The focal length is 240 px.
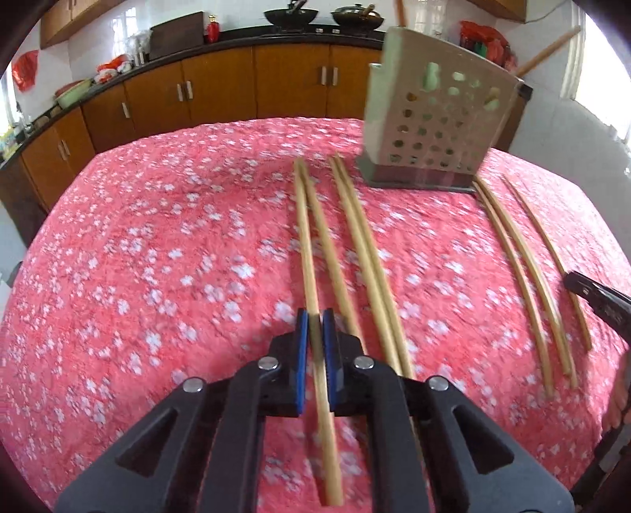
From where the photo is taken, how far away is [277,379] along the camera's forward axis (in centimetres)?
7.3

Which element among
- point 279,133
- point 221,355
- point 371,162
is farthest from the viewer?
point 279,133

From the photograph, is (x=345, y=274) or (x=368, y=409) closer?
(x=368, y=409)

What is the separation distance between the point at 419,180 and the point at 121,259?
27.1cm

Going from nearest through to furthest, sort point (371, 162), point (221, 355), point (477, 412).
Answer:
point (477, 412), point (221, 355), point (371, 162)

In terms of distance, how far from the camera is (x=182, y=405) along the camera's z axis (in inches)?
2.12

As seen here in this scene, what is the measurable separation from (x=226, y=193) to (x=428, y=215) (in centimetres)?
17.6

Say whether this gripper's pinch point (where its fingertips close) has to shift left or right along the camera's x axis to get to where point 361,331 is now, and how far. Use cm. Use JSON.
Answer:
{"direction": "right", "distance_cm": 2.6}

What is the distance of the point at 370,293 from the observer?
0.458 ft

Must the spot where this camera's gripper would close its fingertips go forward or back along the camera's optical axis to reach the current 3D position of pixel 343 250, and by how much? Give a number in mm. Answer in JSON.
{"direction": "forward", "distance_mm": 32}

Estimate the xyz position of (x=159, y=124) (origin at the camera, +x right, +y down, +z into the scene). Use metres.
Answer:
(-0.897, -0.765, 1.028)

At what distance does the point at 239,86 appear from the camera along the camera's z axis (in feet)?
3.216

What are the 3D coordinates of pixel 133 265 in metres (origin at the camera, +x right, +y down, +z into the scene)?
(-0.136, 0.006, 0.146)

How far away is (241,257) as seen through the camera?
0.507 ft

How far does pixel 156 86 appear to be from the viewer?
2.752 ft

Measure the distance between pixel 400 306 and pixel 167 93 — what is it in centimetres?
145.1

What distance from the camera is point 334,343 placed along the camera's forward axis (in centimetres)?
9.1

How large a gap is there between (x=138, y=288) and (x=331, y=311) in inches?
5.16

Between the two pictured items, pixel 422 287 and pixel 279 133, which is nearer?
pixel 422 287

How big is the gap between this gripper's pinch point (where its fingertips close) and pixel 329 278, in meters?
0.031

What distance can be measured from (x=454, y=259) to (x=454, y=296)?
0.112 feet

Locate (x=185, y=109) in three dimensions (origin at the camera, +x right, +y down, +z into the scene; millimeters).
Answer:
(-706, -809, 1008)

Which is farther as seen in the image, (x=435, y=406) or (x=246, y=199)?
(x=246, y=199)

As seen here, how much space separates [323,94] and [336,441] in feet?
4.543

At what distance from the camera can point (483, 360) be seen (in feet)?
0.375

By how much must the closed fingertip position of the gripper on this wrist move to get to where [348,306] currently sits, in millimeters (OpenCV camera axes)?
(19, -8, 2)

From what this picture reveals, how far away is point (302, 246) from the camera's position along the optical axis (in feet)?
0.525
